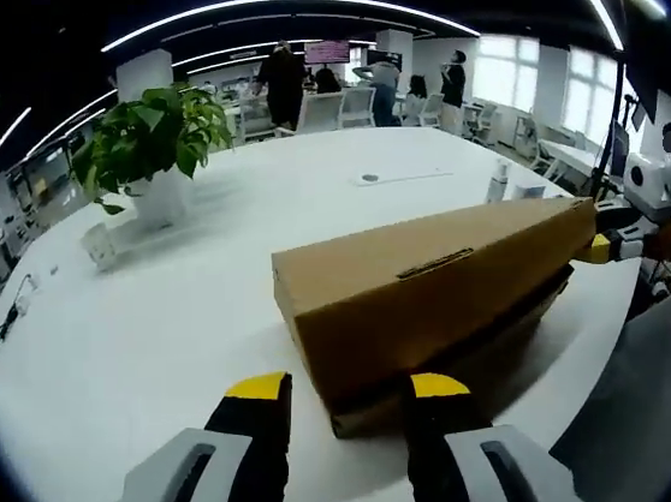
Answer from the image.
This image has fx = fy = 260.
The picture puts the point at column 502, row 173 at a depth of 380mm.
The Euclidean distance from the point at column 256, row 113 to the point at column 363, row 163 measures 2627mm.
The segment joining the point at column 161, row 93 and the point at column 535, row 272 has a length of 547mm.
Weighing the point at column 256, row 113 against the point at column 161, row 93 for camera distance, the nearer is the point at column 161, row 93.
Checking the point at column 535, row 272 against the point at column 386, row 85, the one with less depth is the point at column 535, row 272.
Looking through the camera, the point at column 392, row 75 is about 2635mm away.
The distance separating the point at column 502, row 173 and the point at column 386, row 85 is roughly 2979mm.
